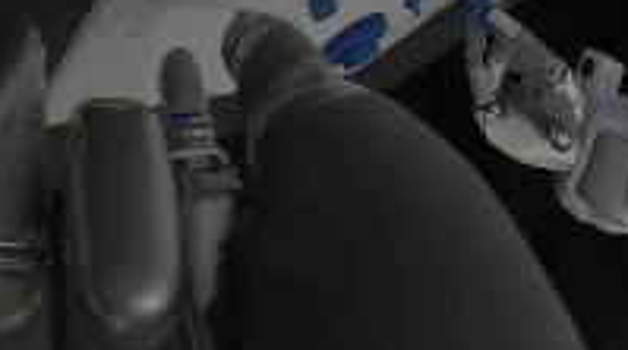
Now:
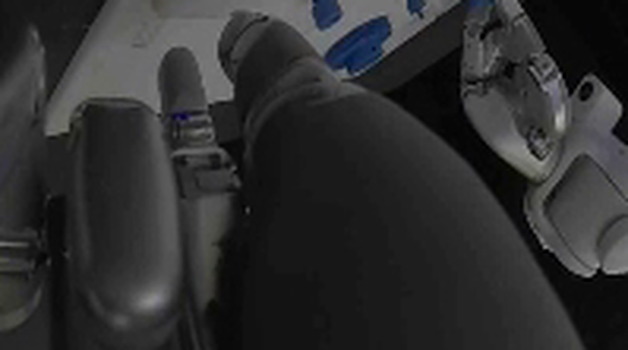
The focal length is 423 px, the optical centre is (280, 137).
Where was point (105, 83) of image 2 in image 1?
[102, 78]
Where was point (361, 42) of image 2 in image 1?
[358, 38]
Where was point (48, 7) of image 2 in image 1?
out of view
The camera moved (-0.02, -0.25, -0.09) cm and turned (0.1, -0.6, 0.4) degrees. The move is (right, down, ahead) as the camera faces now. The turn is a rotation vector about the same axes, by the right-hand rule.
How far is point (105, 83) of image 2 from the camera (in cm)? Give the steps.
Match in image 1: (102, 78)
Lens distortion: too large to triangulate
Depth ~ 19.7 cm
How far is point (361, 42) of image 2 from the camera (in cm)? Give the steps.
Match in image 1: (358, 38)
Lens distortion: too large to triangulate
Depth ~ 33.3 cm
